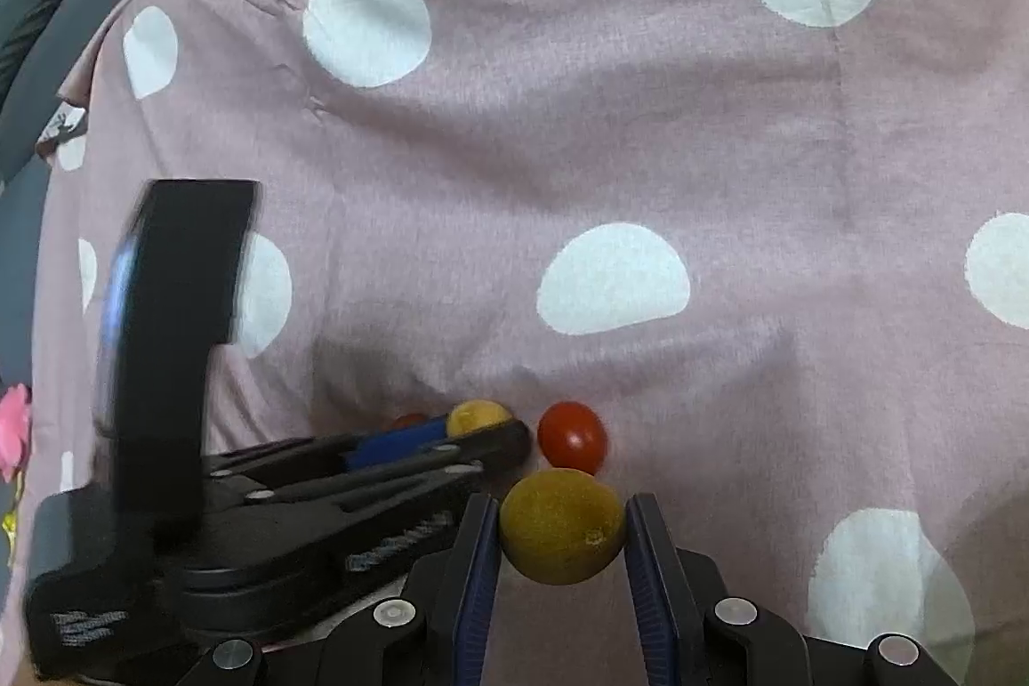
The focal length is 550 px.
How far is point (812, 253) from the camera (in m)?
0.229
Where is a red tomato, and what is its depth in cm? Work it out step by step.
Location: (573, 439)
Endpoints: (537, 428), (608, 443)
Apparent size = √((608 - 537)² + (443 - 428)²) = 73 px
Real size ≈ 2.7 cm
Depth = focal length × real size / apparent size = 550 × 2.7 / 73 = 20.3 cm
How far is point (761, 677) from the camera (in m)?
0.062
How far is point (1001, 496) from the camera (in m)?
0.135
